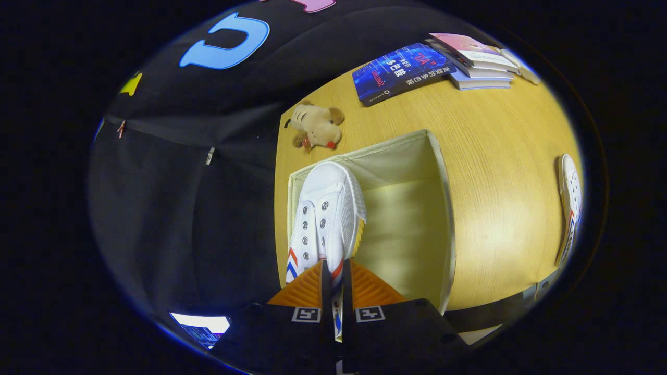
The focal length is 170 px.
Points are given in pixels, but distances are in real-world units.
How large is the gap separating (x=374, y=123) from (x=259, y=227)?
2.640 feet

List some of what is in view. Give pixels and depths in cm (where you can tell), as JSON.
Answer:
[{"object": "open cream storage box", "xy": [445, 208]}, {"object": "blue book", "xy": [401, 72], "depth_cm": 27.1}, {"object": "white canvas shoe", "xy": [325, 208]}, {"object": "wooden table", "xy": [500, 156]}, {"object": "small plush dog", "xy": [317, 126], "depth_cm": 40.3}]

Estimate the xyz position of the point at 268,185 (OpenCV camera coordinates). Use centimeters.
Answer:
(-41.2, -6.2, 95.7)

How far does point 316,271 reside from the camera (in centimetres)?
12.3

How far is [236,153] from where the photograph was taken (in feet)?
2.806

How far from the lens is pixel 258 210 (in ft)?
2.859

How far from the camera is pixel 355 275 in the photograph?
0.112m

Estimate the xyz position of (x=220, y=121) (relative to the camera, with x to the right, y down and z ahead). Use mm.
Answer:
(-613, -436, 659)

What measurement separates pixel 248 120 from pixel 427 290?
1020 millimetres

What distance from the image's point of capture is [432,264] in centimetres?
24.0

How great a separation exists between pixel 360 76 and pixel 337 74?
220 mm

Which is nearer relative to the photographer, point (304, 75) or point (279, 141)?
point (304, 75)

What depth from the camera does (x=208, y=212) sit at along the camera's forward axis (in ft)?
2.197

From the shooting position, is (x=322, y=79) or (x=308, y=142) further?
(x=322, y=79)

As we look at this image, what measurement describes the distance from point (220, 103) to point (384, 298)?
916mm

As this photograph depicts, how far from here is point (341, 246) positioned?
5.52 inches

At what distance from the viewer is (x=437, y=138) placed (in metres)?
0.272
